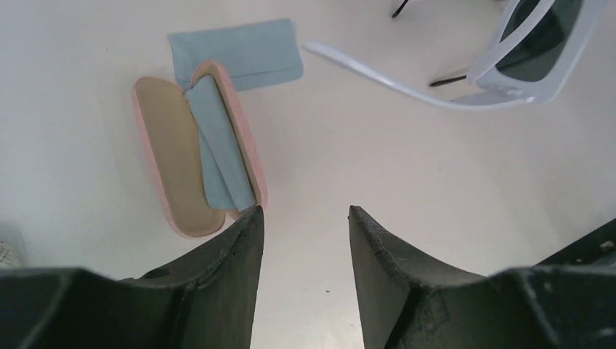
how far r the fingers from the light-blue cloth @ (255, 50)
[centimeters] Use a full sentence.
Distance from the claw tips to the light-blue cloth @ (255, 50) is estimated at 26.3 cm.
